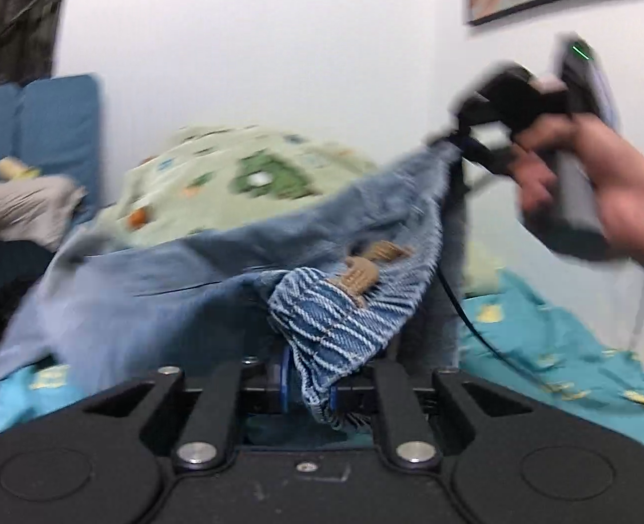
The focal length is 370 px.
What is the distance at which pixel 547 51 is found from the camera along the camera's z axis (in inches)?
26.41

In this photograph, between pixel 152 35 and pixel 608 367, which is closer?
pixel 608 367

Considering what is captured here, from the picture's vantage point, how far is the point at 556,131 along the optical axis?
0.178 meters

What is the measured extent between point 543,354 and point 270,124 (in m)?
1.101

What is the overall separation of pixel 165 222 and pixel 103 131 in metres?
0.728

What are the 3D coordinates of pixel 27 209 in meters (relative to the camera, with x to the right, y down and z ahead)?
(-0.764, -0.135, 0.731)

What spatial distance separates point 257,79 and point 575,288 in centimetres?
115.3

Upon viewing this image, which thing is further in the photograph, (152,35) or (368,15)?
(368,15)

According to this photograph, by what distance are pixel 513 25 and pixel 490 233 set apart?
0.609m

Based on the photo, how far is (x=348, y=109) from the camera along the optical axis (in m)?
1.266

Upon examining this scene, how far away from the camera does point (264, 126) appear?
122.9cm

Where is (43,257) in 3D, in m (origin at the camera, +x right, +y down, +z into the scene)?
(-0.777, -0.010, 0.822)

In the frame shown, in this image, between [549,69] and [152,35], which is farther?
[152,35]

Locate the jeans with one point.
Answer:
[139,273]

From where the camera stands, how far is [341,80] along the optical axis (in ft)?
4.016

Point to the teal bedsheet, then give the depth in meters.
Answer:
[572,363], 0.479 meters

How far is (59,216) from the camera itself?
2.577 ft

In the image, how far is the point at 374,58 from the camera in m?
1.215

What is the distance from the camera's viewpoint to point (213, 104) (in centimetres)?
116.8
